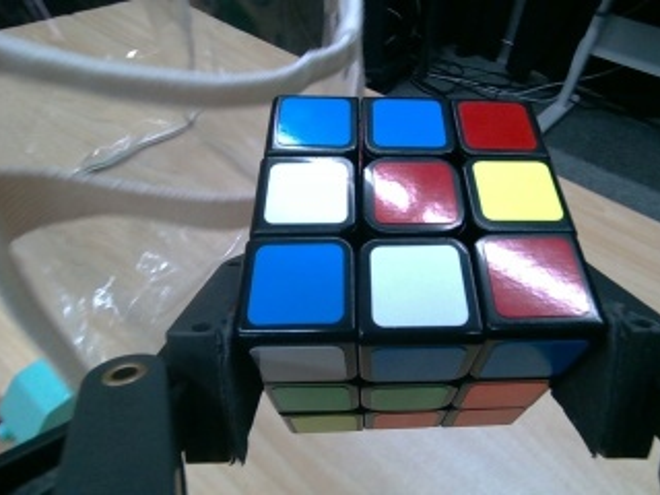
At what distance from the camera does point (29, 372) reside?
236 mm

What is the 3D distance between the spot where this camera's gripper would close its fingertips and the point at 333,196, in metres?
0.038

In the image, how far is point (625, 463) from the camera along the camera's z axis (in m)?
0.239

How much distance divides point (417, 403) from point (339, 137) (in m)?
0.055

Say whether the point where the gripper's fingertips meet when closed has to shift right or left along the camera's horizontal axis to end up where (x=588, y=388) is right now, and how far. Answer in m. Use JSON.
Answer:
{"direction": "right", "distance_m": 0.026}

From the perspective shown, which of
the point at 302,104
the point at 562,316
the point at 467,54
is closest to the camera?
the point at 562,316

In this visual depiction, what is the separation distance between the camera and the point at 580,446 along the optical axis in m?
0.245

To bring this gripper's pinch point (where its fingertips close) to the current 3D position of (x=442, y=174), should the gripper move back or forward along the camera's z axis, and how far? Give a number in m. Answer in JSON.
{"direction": "back", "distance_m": 0.029}

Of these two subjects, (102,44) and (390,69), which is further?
(390,69)

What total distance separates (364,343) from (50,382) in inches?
8.88

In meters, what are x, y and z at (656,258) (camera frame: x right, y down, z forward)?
(0.270, 0.009, 0.350)

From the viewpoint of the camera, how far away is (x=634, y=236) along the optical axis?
0.368 metres

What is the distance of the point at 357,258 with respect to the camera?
0.075 metres

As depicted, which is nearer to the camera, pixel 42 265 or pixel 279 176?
pixel 279 176

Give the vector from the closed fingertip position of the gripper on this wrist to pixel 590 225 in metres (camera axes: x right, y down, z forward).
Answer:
(0.210, -0.025, 0.263)

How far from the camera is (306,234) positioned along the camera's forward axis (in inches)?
3.02

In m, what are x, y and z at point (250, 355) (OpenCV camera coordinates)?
(-0.012, 0.017, 0.071)

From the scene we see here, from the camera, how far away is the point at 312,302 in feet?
0.229

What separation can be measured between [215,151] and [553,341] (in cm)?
40.0

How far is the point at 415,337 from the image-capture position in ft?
0.219

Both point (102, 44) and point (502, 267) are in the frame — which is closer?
point (502, 267)

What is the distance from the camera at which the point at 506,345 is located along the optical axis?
2.67 inches

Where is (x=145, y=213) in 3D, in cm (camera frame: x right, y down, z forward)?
(-5.6, -1.0, 14.2)

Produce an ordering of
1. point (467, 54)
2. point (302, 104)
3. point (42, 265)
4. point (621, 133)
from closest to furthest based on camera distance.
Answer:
point (302, 104) < point (42, 265) < point (621, 133) < point (467, 54)

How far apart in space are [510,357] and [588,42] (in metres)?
1.880

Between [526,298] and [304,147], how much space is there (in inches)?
1.92

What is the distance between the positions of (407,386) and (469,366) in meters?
0.013
